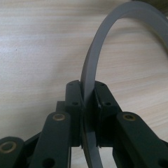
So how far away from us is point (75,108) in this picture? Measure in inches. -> 3.0 in
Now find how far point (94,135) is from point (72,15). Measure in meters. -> 0.120 m
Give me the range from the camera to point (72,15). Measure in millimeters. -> 153 mm
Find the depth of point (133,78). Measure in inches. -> 7.5 in
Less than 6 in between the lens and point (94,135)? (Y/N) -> Y
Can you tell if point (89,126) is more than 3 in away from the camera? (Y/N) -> Y
